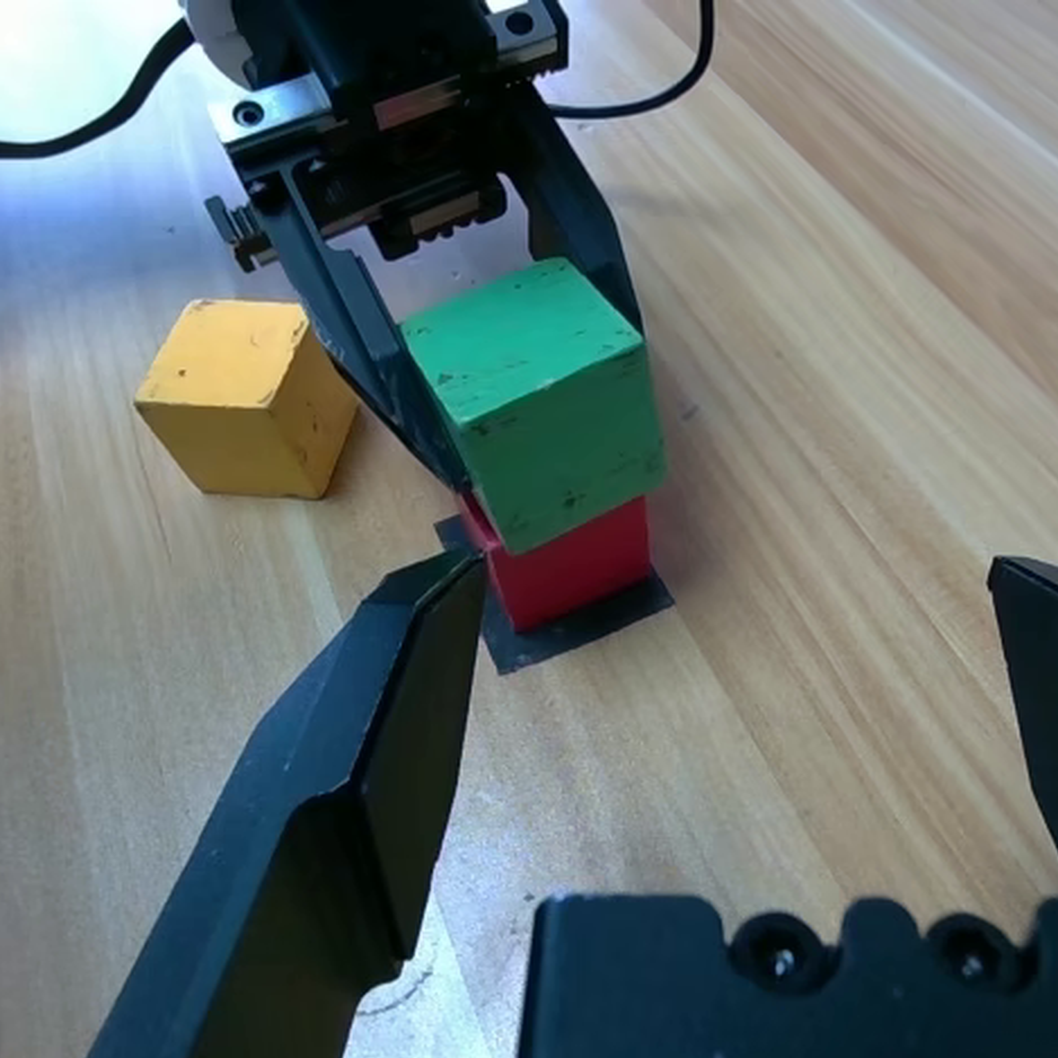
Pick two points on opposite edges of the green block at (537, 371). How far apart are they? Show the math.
Real span ≈ 5.6 cm
Opposite edges: (496, 279), (602, 514)
Apparent span = √((602 − 496)² + (514 − 279)²) = 258 px
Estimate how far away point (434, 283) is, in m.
0.315
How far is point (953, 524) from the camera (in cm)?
25.1
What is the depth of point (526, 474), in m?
0.181
